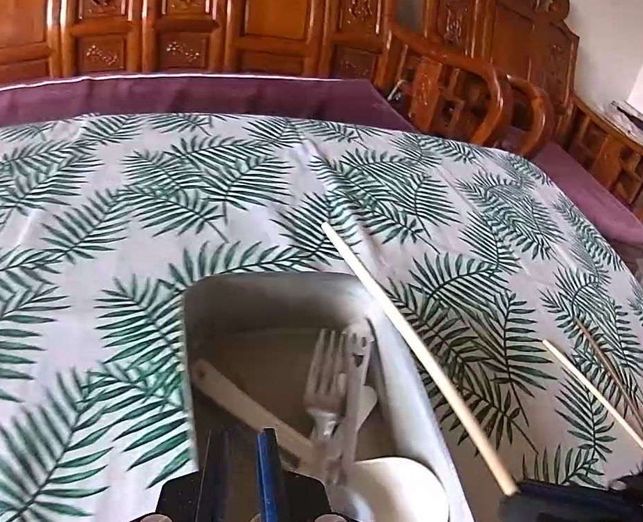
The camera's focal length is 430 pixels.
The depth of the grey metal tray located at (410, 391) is 22.3 centimeters.
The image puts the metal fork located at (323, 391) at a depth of 24.8 centimeters.
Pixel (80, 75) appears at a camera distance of 96.6 centimeters.
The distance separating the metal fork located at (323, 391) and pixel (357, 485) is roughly 6.5 centimeters.
